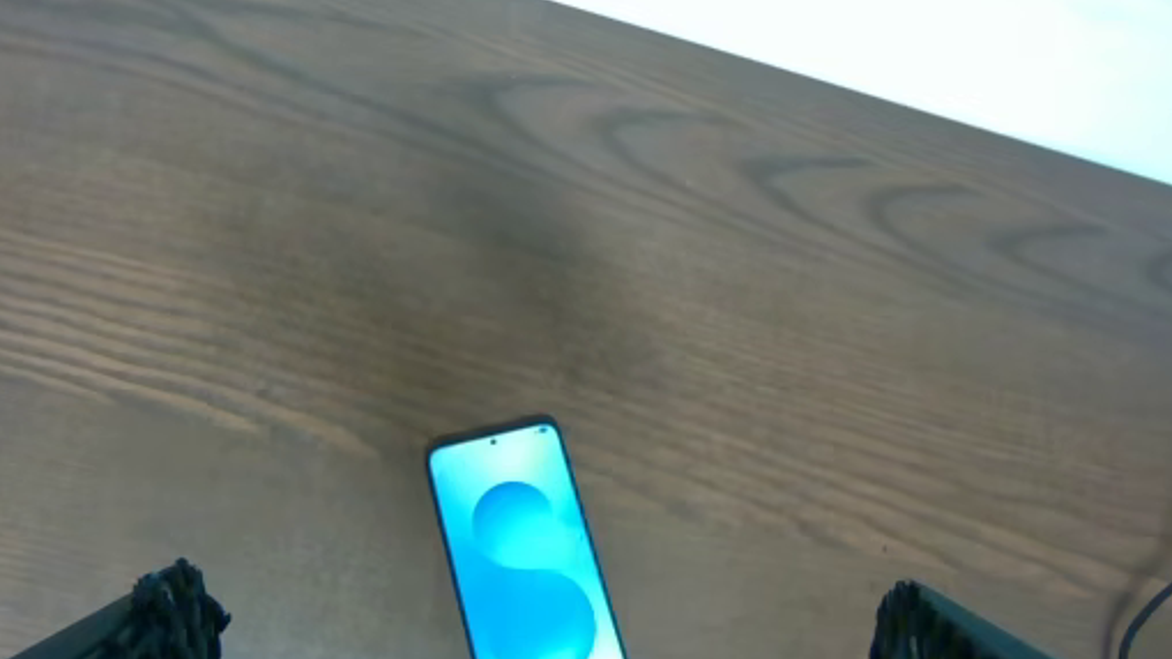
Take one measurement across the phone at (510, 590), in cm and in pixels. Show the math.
Physical size ≈ 7.5 cm
Endpoints: (459, 603), (600, 568)
Size in the image = √((600 - 459)² + (603 - 568)²) = 145 px
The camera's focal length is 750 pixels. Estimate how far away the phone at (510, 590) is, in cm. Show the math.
Distance = focal length · physical size / size in the image = 750 · 7.5 / 145 = 38.8 cm
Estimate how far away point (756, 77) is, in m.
0.554
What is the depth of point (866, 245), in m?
0.519
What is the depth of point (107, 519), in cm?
36.0
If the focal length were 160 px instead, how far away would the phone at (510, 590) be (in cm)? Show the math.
Distance = focal length · physical size / size in the image = 160 · 7.5 / 145 = 8.3 cm
